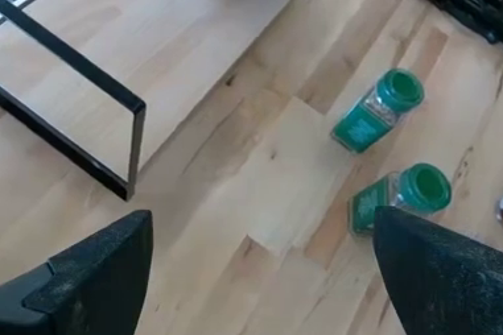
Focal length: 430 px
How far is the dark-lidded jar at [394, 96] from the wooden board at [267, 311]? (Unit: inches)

9.4 in.

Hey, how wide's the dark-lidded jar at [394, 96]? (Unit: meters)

0.043 m.

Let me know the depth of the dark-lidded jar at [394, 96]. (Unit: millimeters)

410 mm.

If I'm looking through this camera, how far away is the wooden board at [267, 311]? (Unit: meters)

0.400 m.

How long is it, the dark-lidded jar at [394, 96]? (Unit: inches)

4.3 in.

